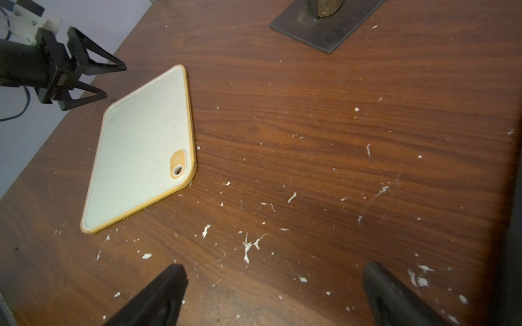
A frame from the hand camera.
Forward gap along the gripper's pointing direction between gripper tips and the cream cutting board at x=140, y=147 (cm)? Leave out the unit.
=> 22.8
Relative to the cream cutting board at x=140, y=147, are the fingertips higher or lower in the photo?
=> Lower.
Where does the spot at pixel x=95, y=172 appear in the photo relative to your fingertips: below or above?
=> Above.
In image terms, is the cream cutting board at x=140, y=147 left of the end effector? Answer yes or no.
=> Yes.
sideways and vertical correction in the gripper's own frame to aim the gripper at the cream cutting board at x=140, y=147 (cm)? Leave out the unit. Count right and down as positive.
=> -21.6, 2.9
